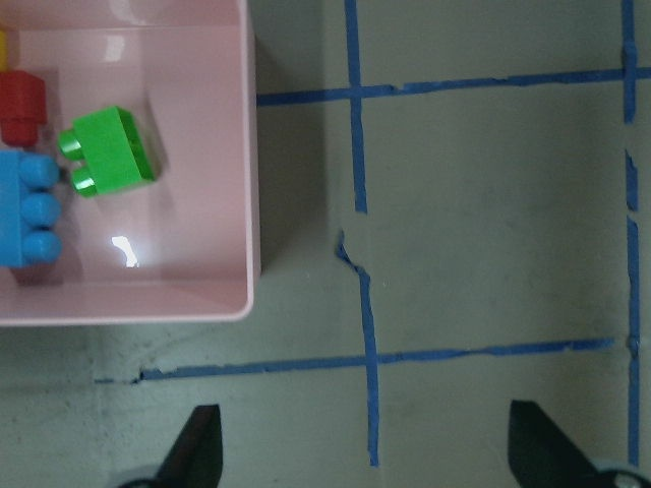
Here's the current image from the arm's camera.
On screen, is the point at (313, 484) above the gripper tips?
No.

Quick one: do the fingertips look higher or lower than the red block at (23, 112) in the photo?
In the photo, the fingertips appear lower than the red block at (23, 112).

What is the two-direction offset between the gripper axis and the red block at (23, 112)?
The gripper should go 25.9 cm to the left and 14.4 cm up.

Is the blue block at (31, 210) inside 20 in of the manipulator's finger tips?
Yes

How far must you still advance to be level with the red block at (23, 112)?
Approximately 23.4 cm.

